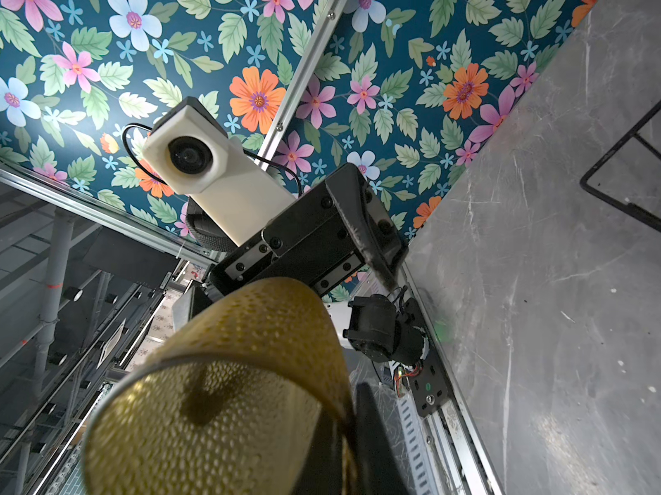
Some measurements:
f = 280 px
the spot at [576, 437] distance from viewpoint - 267 millimeters
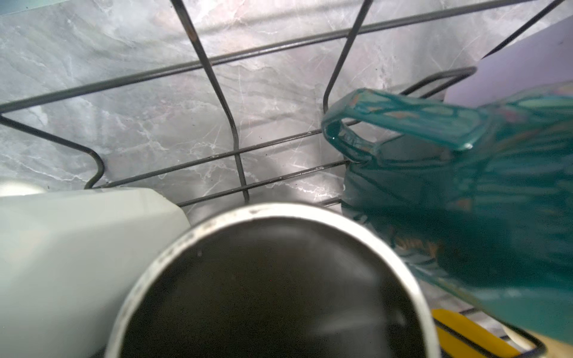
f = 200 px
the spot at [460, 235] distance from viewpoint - 65 millimeters
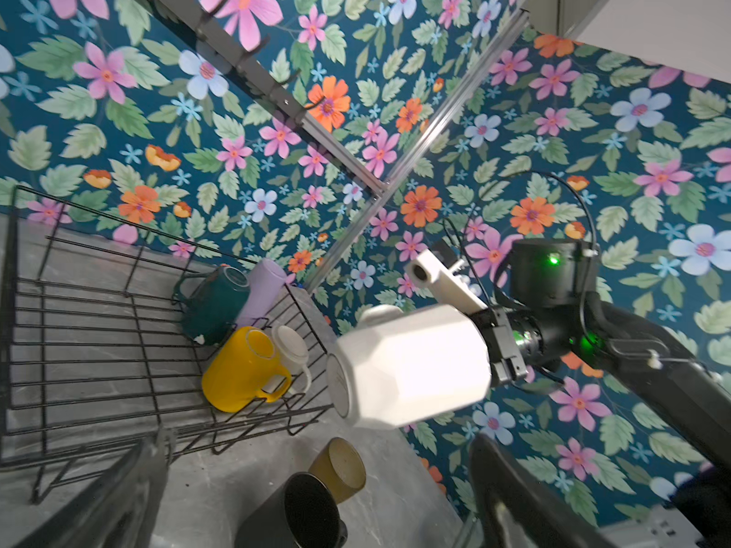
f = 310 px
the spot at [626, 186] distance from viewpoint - 741 millimeters
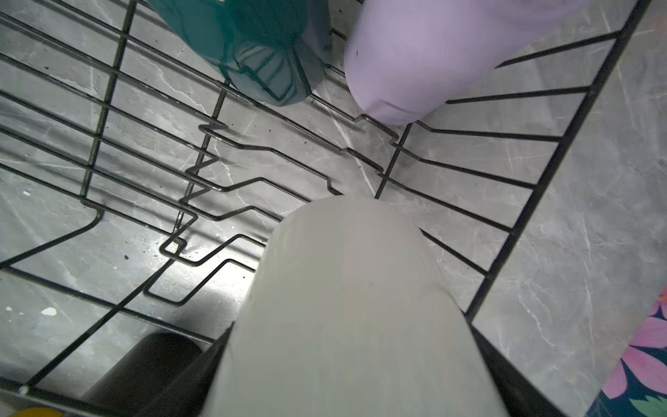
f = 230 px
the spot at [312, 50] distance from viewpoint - 130 millimeters
